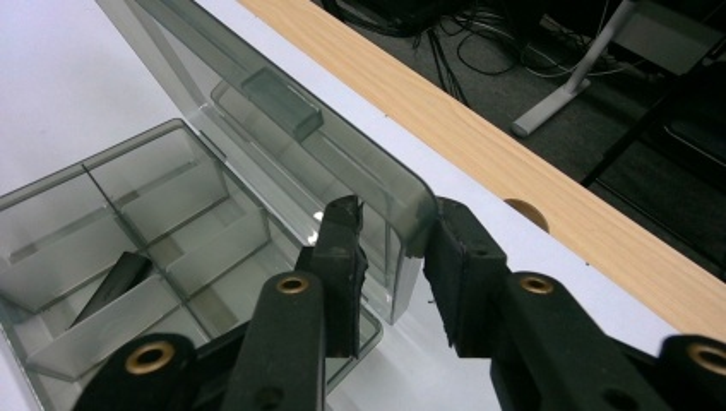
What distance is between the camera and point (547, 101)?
139.1cm

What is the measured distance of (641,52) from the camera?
1.23 metres

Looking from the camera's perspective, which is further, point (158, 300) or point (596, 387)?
point (158, 300)

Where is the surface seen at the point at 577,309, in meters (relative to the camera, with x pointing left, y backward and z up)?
(-0.036, -0.062, -0.017)

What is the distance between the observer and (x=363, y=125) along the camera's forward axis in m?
0.33

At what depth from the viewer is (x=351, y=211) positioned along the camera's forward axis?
95 mm

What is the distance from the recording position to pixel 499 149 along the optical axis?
363mm

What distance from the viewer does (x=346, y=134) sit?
89mm

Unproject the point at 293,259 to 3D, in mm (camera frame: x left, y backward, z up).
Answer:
(45, -246, -36)

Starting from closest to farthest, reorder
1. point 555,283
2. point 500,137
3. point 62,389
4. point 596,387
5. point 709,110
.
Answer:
1. point 596,387
2. point 555,283
3. point 62,389
4. point 500,137
5. point 709,110

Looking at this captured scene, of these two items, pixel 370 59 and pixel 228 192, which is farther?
pixel 370 59

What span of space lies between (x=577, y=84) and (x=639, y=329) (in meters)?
1.43

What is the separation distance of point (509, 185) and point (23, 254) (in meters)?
0.36

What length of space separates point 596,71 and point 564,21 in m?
0.30

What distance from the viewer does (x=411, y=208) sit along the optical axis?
0.09m

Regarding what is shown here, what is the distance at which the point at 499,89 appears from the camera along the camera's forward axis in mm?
1444

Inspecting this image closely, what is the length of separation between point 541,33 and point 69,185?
1.96 metres
